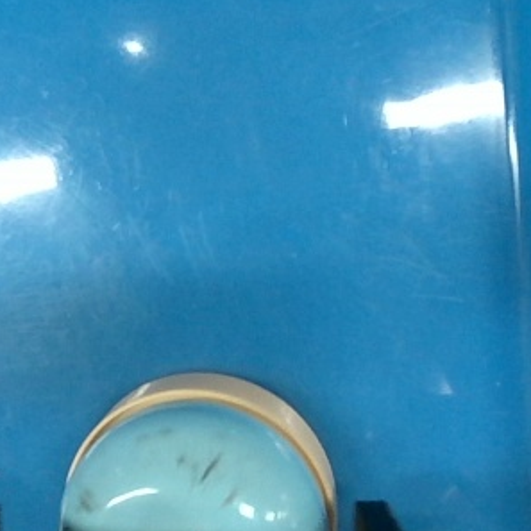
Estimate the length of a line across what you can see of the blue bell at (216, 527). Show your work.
True size ≈ 5.9 cm
Edges: (59, 527), (337, 527)
Size in the image = 337 - 59 = 278 px
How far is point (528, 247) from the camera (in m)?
0.155
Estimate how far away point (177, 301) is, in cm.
16.8
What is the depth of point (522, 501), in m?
0.161
